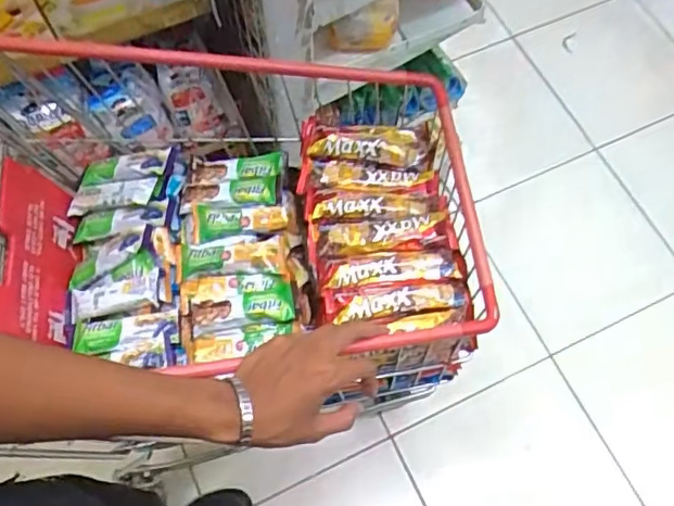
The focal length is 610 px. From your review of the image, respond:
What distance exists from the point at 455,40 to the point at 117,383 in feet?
4.49

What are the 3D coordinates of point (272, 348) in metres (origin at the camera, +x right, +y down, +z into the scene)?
(-0.056, 0.082, 0.532)

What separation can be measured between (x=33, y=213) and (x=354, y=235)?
379mm

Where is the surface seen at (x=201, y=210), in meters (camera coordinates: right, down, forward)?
(-0.171, -0.054, 0.771)

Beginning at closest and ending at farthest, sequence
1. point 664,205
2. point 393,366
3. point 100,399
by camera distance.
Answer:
point 100,399, point 393,366, point 664,205

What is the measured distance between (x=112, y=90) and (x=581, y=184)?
3.747 ft

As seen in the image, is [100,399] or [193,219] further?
[193,219]

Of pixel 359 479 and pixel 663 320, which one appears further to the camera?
pixel 663 320

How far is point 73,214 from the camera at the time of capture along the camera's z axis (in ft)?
2.63

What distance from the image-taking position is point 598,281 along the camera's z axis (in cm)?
145.1

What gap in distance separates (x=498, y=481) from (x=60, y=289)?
106.8 cm

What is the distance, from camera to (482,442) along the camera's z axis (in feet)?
4.56

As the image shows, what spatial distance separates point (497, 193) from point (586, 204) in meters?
0.24

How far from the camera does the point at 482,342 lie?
1334 millimetres

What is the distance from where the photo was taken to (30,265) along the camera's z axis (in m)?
0.70

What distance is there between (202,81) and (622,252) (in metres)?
1.05

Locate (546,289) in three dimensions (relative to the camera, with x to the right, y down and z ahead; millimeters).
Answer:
(492, 85, 1441)

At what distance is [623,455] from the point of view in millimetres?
1316

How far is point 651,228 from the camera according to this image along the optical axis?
149.3 cm

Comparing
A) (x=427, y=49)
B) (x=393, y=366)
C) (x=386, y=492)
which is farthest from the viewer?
(x=386, y=492)

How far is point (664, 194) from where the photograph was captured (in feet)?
4.92

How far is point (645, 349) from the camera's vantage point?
138.0 cm

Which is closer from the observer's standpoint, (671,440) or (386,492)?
(386,492)
